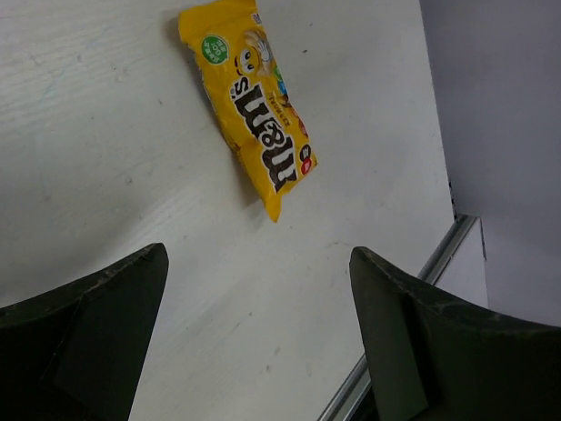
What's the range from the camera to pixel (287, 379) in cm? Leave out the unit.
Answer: 30.2
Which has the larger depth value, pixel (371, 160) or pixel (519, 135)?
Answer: pixel (519, 135)
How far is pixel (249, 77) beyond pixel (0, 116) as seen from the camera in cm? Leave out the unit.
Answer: 6.8
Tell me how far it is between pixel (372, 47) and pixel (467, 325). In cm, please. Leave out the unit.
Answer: 31.8
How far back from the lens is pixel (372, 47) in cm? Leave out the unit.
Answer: 33.1
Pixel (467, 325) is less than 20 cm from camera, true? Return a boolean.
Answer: true
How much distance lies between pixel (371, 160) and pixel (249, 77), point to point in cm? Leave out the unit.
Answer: 17.4
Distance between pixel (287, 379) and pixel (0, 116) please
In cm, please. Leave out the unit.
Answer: 27.1
